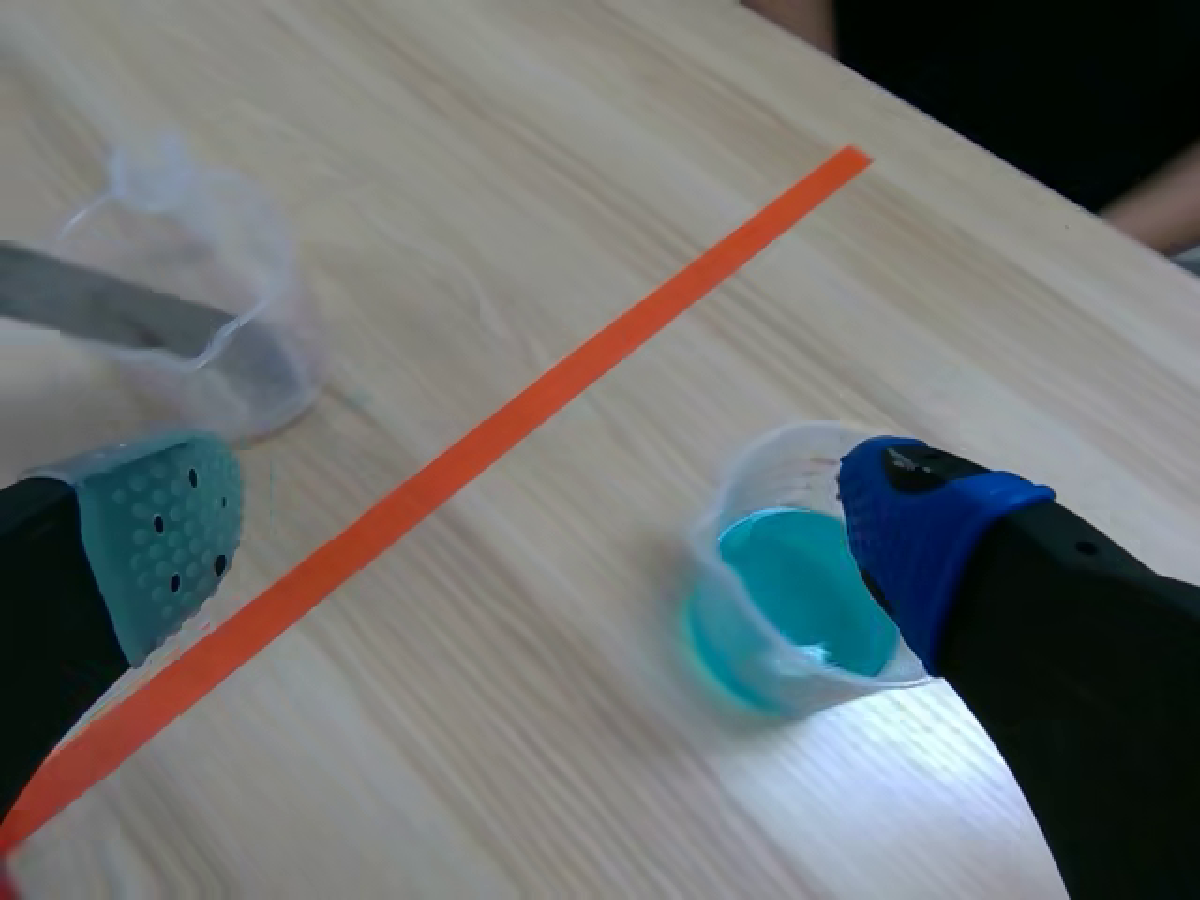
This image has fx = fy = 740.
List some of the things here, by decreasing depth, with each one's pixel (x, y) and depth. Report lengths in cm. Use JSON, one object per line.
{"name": "clear plastic measuring cup", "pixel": [795, 634], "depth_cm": 29.6}
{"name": "orange tape strip", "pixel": [132, 722], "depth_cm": 28.0}
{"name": "clear plastic measuring cup", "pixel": [235, 345], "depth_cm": 26.7}

